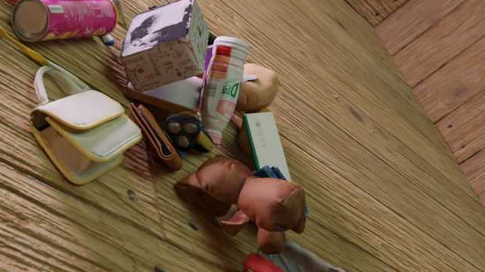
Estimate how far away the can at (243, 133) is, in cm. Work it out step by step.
Opposite edges: (268, 106), (244, 153)
True size across the line of sight ≈ 11.0 cm
Apparent size = √((268 - 244)² + (153 - 106)²) = 53 px
Focal length ≈ 700 px
Distance = focal length · true size / apparent size = 700 · 11.0 / 53 = 145.3 cm
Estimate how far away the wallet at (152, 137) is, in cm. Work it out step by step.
Opposite edges: (130, 103), (177, 171)
True size across the line of sight ≈ 12.9 cm
Apparent size = √((177 - 130)² + (171 - 103)²) = 83 px
Distance = focal length · true size / apparent size = 700 · 12.9 / 83 = 108.8 cm
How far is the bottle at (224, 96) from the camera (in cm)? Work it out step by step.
Opposite edges: (236, 37), (213, 142)
True size across the line of sight ≈ 19.9 cm
Apparent size = √((236 - 213)² + (142 - 37)²) = 107 px
Distance = focal length · true size / apparent size = 700 · 19.9 / 107 = 130.2 cm
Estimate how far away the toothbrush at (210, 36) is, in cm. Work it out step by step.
Opposite edges: (151, 5), (213, 43)
True size across the line of sight ≈ 16.5 cm
Apparent size = √((213 - 151)² + (43 - 5)²) = 73 px
Distance = focal length · true size / apparent size = 700 · 16.5 / 73 = 158.2 cm
